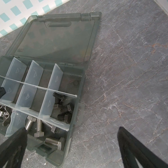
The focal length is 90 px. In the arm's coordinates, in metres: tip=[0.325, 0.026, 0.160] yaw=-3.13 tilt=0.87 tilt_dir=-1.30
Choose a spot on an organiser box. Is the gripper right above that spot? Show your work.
Organiser box: at (56, 43)
Spot straight below the gripper: (88, 125)
Offset right in the picture ≈ -0.095 m
Offset up in the picture ≈ 0.245 m
Picture right, in the arm's axes = (cos(yaw), sin(yaw)) = (cos(-3.13), sin(-3.13)) = (-1.000, -0.012)
Picture up, in the arm's axes = (-sin(yaw), cos(yaw)) = (0.012, -1.000)
Move = offset right · picture right + offset up · picture up = -0.095 · (-1.000, -0.012) + 0.245 · (0.012, -1.000) = (0.098, -0.244) m
Goal = tip + move = (0.325, 0.026) + (0.098, -0.244) = (0.423, -0.218) m
Distance to move = √(0.098² + (-0.244)²) = 0.263 m
Lined up (within 0.02 m)? 0.263 ≥ 0.02, so no
